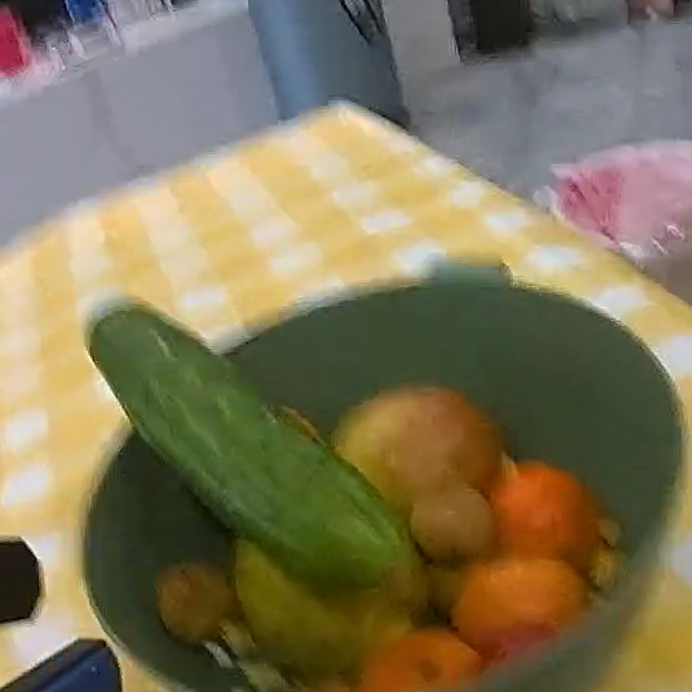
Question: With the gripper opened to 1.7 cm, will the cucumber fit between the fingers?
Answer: no

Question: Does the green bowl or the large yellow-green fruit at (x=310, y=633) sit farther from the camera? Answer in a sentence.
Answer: That's the green bowl.

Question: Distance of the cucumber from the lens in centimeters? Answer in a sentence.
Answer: The camera is 28.5 cm from the cucumber.

